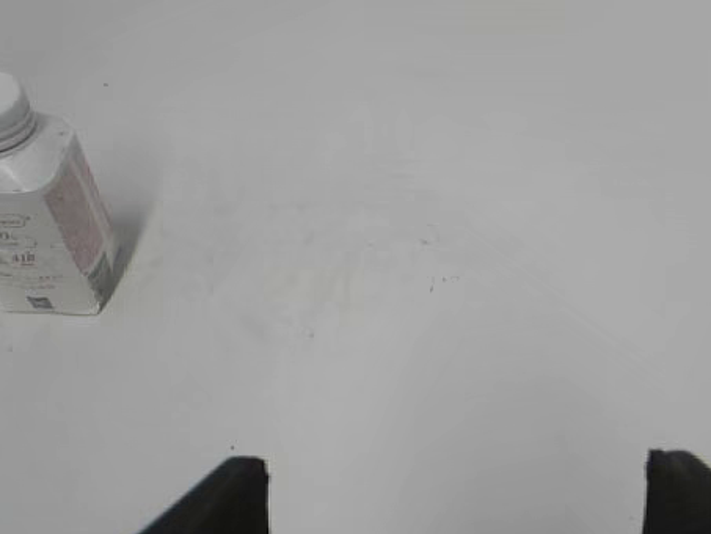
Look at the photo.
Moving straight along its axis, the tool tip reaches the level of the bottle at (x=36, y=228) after 27.1 cm.
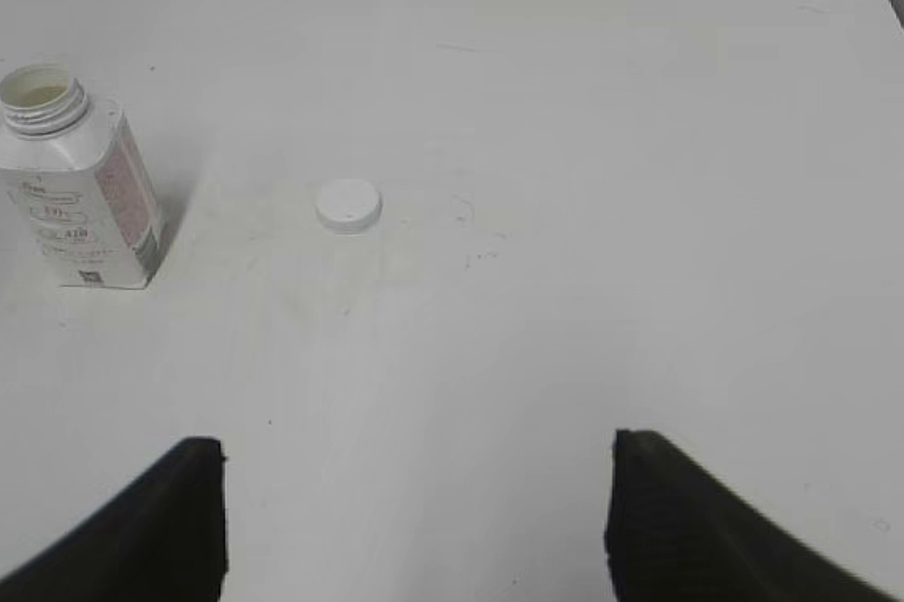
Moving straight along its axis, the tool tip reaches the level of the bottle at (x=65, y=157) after 27.7 cm.
